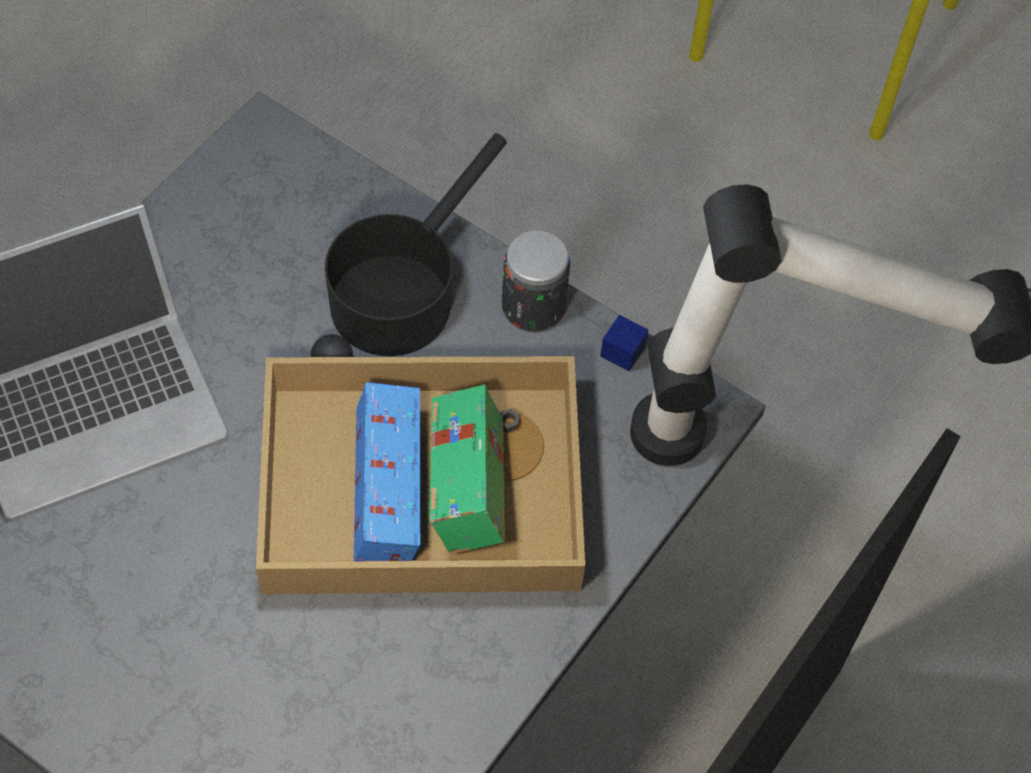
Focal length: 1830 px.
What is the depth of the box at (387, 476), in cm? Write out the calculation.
Real size ~ 23.3 cm
Opposite edges: (386, 561), (389, 384)
Size in pixels = sqrt((389 - 386)**2 + (561 - 384)**2) = 177 px
Depth = focal length * real size / size in pixels = 1830 * 23.3 / 177 = 240.9 cm
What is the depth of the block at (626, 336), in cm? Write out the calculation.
Real size ~ 6.2 cm
Opposite edges: (613, 363), (634, 322)
Size in pixels = sqrt((634 - 613)**2 + (363 - 322)**2) = 46 px
Depth = focal length * real size / size in pixels = 1830 * 6.2 / 46 = 246.7 cm
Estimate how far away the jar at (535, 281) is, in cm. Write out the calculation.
Real size ~ 14.2 cm
Opposite edges: (532, 331), (539, 230)
Size in pixels = sqrt((539 - 532)**2 + (331 - 230)**2) = 101 px
Depth = focal length * real size / size in pixels = 1830 * 14.2 / 101 = 257.3 cm
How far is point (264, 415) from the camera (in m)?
2.328
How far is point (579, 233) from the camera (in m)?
3.329
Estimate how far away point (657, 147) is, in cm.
343.6
